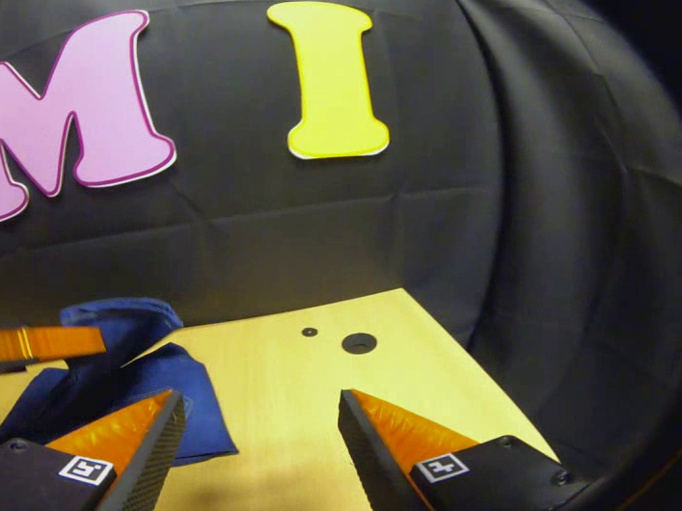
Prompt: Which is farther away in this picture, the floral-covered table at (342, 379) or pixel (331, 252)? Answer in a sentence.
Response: I don't see a floral-covered table.

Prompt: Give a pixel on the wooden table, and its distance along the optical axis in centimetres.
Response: (288, 369), 40.3 centimetres

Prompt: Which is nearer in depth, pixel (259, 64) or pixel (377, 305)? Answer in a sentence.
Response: The nearer one is pixel (259, 64).

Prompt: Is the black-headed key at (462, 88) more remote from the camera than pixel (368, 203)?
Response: I don't see a black-headed key.

